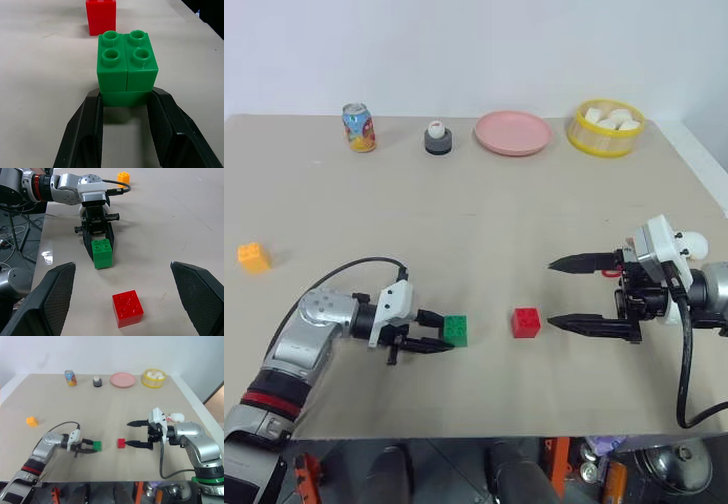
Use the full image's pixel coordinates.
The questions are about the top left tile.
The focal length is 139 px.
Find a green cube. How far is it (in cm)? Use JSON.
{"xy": [125, 68], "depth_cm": 7.4}
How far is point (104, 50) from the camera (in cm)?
7.9
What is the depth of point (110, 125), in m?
0.09
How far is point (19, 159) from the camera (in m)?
0.07
